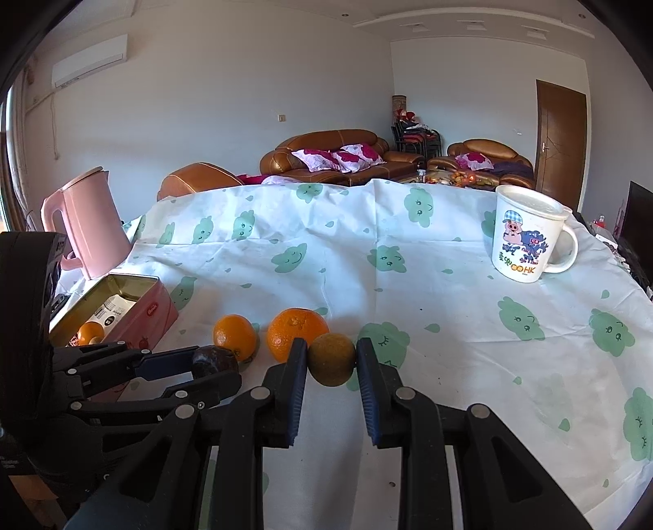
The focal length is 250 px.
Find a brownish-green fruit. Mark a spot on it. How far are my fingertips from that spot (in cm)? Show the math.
Where the fingertips would meet: at (331, 350), depth ≈ 12.9 cm
Brownish-green fruit: at (332, 359), depth ≈ 10.9 cm
Ahead = object depth - fingertip depth = 10.9 - 12.9 = -2.0 cm
Right of the fingertips ≈ 0.0 cm
Down from the fingertips ≈ -0.1 cm
Straight-line distance = sqrt(ahead^2 + right^2 + down^2) = sqrt((-2.0)^2 + 0.0^2 + (-0.1)^2) = 2.0 cm
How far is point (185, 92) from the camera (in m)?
1.619
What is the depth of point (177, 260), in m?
0.359
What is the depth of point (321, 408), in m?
0.150
